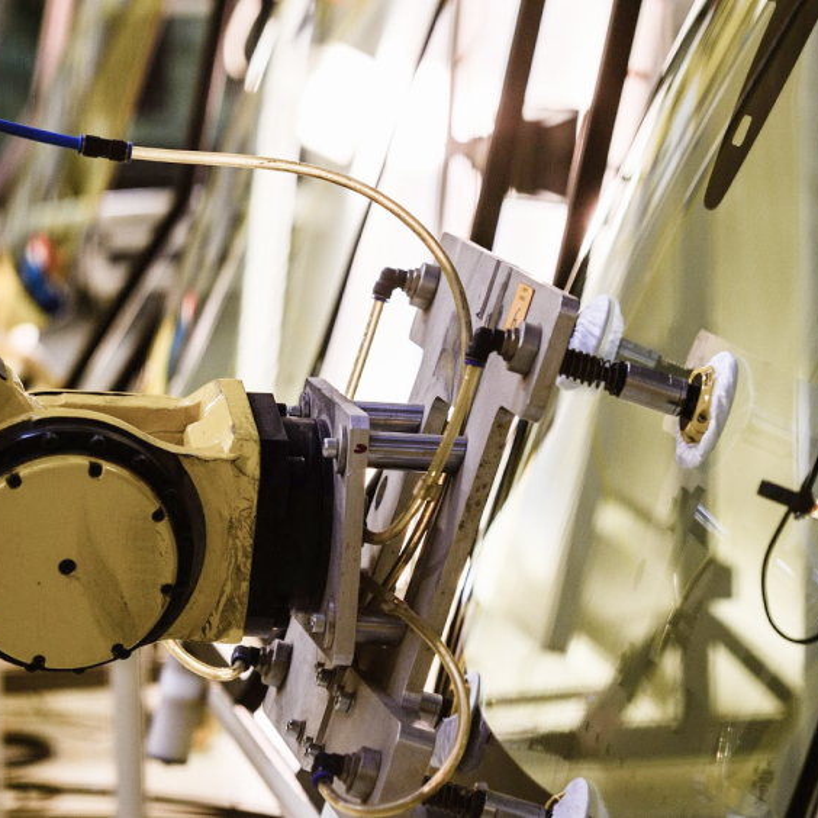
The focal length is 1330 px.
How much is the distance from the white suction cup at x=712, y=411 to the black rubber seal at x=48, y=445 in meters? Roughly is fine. 0.49
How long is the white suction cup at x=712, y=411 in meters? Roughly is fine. 0.09
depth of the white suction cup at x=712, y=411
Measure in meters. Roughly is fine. 1.01
